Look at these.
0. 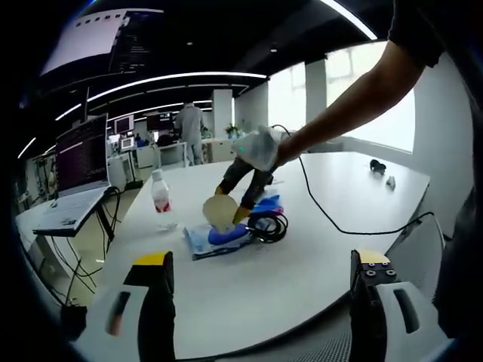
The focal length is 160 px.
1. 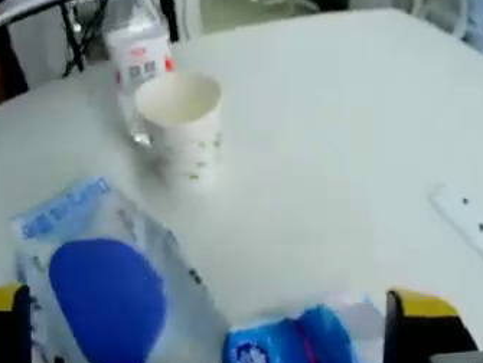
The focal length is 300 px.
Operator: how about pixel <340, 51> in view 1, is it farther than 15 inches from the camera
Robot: Yep
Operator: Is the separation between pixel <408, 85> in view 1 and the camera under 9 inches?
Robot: Nope
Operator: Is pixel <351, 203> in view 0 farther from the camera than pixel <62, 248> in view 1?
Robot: Yep
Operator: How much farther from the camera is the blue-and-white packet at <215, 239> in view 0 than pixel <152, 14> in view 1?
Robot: 5.9 inches
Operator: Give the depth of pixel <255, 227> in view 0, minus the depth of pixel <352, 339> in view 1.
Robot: 10.4 inches
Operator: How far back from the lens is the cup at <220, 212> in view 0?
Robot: 12.5 inches
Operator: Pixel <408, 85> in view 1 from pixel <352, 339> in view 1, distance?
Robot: 15.8 inches
